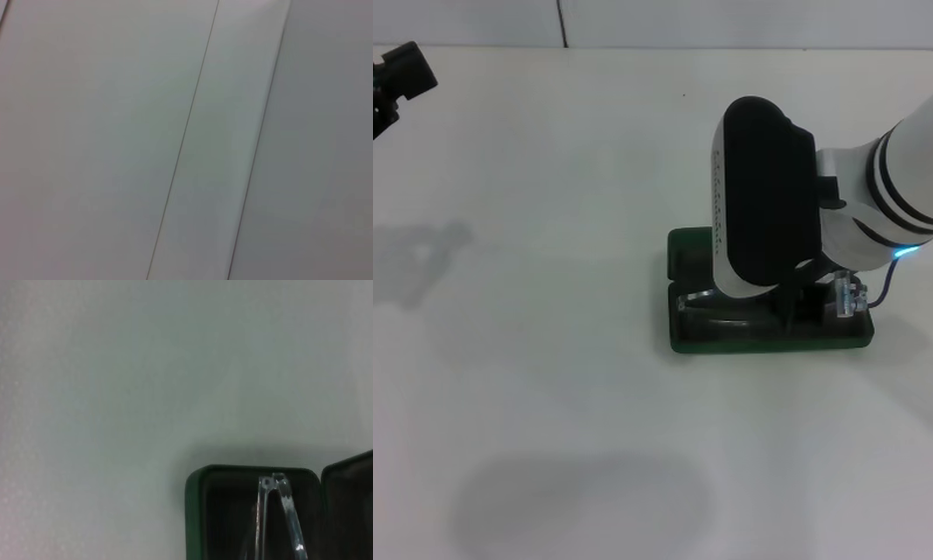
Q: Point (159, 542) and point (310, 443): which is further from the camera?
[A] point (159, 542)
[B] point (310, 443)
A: [B]
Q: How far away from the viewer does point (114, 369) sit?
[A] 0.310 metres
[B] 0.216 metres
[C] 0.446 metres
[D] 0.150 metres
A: [B]
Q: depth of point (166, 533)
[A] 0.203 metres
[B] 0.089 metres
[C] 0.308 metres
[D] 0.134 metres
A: [A]
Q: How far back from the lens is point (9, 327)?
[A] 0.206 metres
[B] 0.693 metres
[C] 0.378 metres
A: [A]
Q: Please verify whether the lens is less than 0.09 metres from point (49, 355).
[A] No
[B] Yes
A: [A]
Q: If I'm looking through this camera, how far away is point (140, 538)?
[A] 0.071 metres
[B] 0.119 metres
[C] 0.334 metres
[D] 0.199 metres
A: [D]
